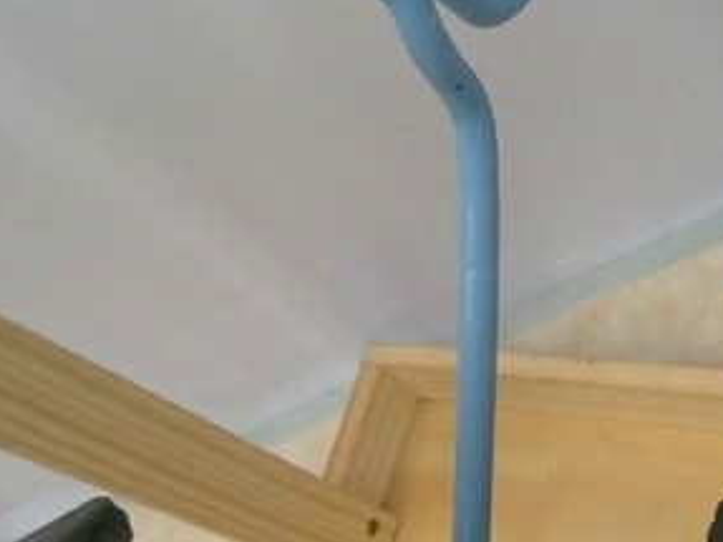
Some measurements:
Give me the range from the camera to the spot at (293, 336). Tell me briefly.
Estimated at 72.5 cm.
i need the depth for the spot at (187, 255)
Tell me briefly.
65.9 cm or so.
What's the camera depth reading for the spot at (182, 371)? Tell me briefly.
74.1 cm from the camera.
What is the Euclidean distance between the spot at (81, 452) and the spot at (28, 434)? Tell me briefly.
Close to 2.8 cm.
